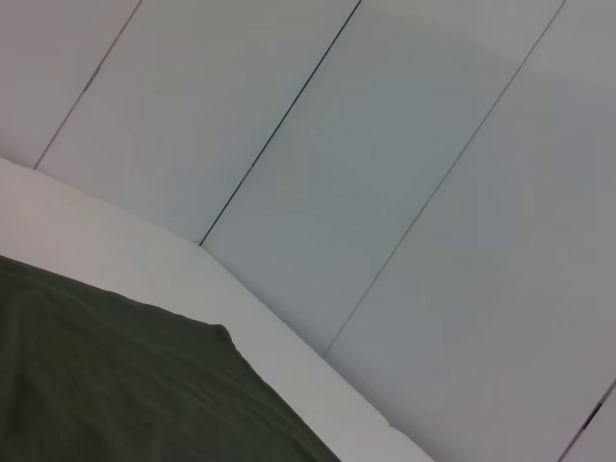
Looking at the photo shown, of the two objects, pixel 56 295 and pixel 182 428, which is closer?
pixel 182 428

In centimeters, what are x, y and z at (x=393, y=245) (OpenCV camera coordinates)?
(16.2, 1.9, 104.1)

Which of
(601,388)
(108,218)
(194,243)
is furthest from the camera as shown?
(194,243)

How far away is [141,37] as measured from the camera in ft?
3.23

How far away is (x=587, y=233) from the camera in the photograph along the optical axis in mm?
871

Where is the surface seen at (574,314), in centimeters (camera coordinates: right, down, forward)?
(39.0, 11.3, 84.9)

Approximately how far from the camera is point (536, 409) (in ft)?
2.75

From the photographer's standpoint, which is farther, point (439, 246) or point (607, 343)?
point (439, 246)

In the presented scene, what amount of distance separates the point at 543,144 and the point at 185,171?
65.5 centimetres

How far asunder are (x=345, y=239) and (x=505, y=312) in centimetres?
32.2

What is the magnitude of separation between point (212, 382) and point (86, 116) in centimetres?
60.2

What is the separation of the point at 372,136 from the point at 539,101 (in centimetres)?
29.9

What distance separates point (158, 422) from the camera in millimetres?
436

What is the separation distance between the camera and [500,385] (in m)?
0.87

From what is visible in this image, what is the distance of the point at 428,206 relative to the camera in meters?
1.03

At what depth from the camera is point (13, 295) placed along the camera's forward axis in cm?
48.1

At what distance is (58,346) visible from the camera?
17.79 inches

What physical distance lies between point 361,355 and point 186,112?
0.55 metres

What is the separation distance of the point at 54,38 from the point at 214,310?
18.81 inches

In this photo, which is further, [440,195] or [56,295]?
[440,195]

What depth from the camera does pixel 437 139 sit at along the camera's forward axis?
1055 mm

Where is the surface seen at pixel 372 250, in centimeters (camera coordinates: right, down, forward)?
(12.9, 2.8, 105.8)

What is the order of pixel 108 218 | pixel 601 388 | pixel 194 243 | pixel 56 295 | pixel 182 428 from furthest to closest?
pixel 194 243
pixel 108 218
pixel 601 388
pixel 56 295
pixel 182 428
